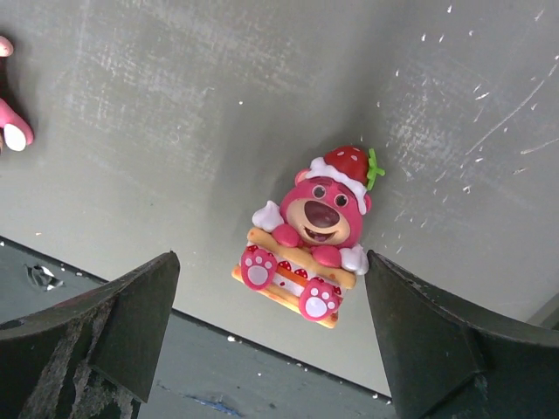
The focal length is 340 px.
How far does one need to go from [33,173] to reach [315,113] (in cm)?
15.1

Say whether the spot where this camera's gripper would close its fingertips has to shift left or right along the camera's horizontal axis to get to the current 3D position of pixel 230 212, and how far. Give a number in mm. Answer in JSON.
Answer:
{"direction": "left", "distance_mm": 22}

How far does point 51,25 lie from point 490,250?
23.1cm

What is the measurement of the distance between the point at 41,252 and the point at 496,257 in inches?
10.02

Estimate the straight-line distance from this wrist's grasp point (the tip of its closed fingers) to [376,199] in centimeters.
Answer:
6.0

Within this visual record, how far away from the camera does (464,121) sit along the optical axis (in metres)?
0.15

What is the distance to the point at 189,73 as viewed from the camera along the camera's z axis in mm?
151

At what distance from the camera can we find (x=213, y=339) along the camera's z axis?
0.21 metres

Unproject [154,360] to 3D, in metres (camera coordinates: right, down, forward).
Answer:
(-0.044, 0.052, 0.120)

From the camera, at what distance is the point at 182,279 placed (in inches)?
7.85

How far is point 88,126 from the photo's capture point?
6.52 inches

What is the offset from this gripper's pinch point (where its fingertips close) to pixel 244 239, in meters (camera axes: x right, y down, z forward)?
(-0.015, -0.006, 0.035)

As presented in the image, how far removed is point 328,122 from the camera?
15.4 centimetres

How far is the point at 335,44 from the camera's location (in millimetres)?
140

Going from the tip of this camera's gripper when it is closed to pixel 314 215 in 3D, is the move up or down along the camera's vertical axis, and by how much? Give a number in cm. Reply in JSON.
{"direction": "up", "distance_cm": 1.9}

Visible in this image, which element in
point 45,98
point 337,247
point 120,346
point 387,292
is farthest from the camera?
point 45,98

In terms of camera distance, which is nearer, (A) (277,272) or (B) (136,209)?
(A) (277,272)

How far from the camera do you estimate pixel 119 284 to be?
0.338 feet

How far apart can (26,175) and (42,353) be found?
0.512 ft

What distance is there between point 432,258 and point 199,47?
152 millimetres

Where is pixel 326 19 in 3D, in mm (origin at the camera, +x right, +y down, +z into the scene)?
(19, -78, 137)

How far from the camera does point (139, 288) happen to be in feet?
0.35

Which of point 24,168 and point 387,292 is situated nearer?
point 387,292

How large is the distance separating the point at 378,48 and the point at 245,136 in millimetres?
68

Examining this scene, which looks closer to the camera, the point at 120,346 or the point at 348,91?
the point at 120,346

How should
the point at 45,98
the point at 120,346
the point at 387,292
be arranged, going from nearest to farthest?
1. the point at 120,346
2. the point at 387,292
3. the point at 45,98

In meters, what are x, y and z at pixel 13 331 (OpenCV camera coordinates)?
(-0.053, 0.024, 0.067)
